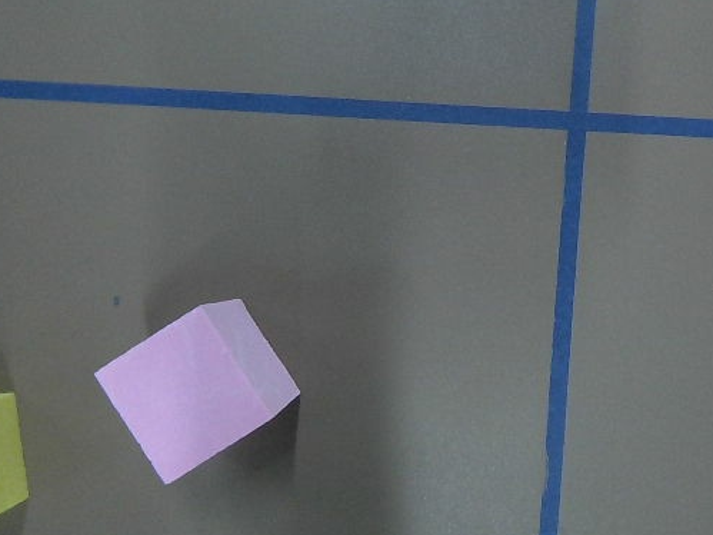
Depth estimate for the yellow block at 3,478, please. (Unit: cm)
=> 35.2 centimeters
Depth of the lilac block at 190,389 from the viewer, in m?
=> 0.307 meters
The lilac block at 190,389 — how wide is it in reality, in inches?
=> 3.1 inches
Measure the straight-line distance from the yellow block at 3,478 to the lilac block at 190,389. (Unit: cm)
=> 13.8 centimeters
